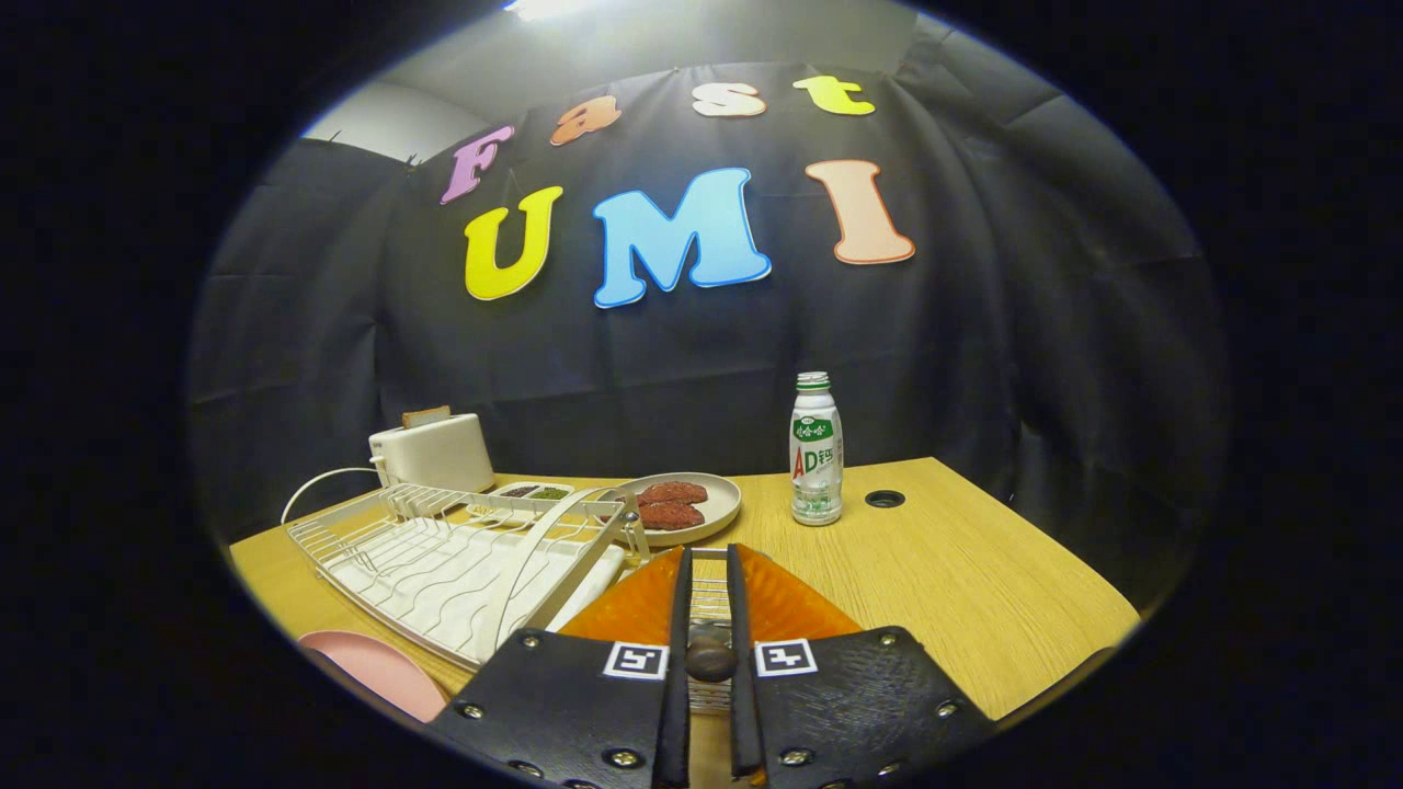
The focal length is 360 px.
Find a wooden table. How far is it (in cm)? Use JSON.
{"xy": [987, 571], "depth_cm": 20.8}
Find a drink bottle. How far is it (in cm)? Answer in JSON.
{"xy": [816, 449], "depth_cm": 37.0}
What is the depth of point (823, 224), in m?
0.557
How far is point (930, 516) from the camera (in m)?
0.349
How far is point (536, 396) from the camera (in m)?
0.705
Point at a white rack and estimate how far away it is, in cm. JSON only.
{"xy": [438, 553], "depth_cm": 30.9}
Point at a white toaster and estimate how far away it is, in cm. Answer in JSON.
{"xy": [434, 452], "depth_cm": 46.5}
